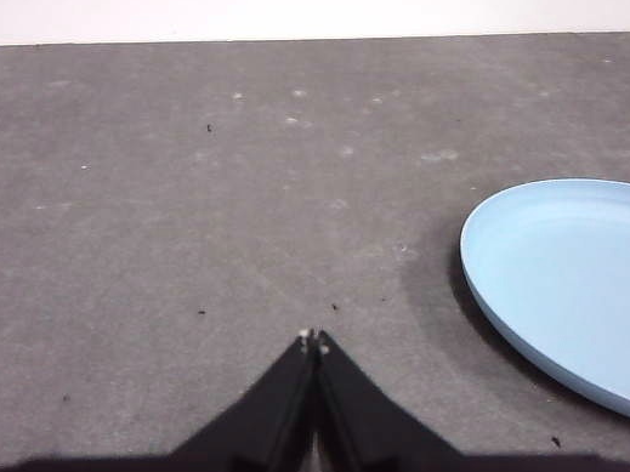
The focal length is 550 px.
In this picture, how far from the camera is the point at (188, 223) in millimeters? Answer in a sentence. The point at (188, 223) sits about 365 mm away.
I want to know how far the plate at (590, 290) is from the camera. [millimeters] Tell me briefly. Close to 312 mm.
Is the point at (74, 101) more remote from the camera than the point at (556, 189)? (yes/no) yes
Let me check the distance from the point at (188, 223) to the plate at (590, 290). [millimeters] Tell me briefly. Looks like 247 mm.
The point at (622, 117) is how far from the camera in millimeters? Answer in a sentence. The depth is 540 mm.
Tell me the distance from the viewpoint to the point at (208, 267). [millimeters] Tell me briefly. Estimated at 326 mm.
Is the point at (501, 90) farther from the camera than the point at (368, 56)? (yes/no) no
